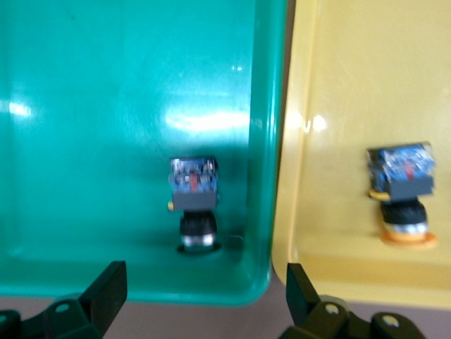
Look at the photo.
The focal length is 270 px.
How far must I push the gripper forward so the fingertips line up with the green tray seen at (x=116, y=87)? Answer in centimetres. 7.4 cm.
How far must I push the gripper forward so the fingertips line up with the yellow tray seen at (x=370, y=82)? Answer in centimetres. 6.8 cm.
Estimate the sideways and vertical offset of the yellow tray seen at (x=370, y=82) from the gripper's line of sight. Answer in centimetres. Right 12.7 cm, up 12.3 cm.
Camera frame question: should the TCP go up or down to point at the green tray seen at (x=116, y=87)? Up.
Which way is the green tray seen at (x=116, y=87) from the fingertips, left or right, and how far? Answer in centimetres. Left 7.9 cm.
